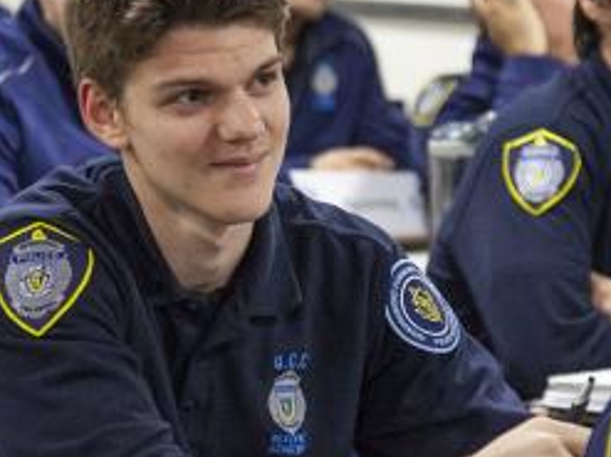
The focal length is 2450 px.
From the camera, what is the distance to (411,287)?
8.56 ft

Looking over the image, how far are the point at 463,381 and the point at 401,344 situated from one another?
0.09 meters

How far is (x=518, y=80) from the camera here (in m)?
5.62

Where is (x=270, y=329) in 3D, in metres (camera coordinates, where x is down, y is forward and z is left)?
(0.10, 2.51, 0.04)

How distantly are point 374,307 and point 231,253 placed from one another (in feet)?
0.58

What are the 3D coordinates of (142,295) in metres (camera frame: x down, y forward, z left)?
(0.07, 2.44, 0.16)

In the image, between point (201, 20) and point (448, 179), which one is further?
point (448, 179)

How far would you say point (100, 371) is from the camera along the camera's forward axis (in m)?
2.32

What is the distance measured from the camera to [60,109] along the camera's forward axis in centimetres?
462

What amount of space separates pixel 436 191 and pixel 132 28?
8.43ft

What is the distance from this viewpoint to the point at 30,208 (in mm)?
2414

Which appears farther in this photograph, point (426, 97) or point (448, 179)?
point (426, 97)

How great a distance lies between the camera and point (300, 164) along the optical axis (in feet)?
19.5

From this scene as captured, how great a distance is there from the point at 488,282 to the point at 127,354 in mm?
1728

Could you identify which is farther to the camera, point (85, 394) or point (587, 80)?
point (587, 80)

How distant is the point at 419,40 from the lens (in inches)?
297

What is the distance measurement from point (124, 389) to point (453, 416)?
0.44m

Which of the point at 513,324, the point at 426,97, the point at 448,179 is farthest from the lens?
the point at 426,97

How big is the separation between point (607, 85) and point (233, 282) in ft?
5.94

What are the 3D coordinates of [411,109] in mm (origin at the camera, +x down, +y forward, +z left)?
(-313, 6466, -280)

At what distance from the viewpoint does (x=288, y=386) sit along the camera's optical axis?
252 cm

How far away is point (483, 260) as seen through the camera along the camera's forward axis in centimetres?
404

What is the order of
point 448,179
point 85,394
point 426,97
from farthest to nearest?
point 426,97
point 448,179
point 85,394
